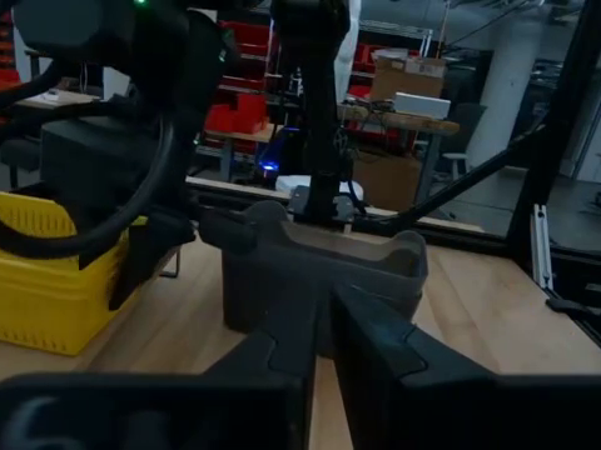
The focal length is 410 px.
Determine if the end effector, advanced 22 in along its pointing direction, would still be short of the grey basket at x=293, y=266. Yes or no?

no

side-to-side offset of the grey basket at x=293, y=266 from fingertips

0.4 in to the left

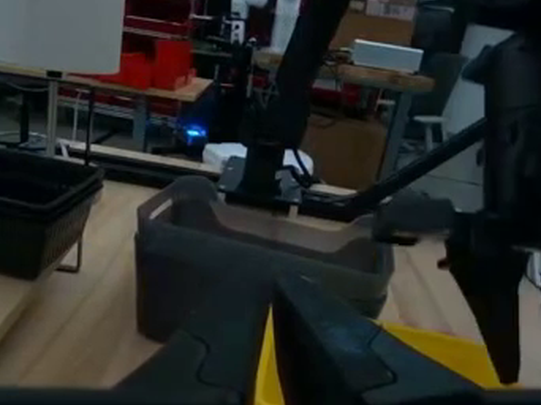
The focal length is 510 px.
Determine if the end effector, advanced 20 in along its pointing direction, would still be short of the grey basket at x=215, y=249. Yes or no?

no

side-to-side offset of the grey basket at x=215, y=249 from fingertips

0.7 in to the left

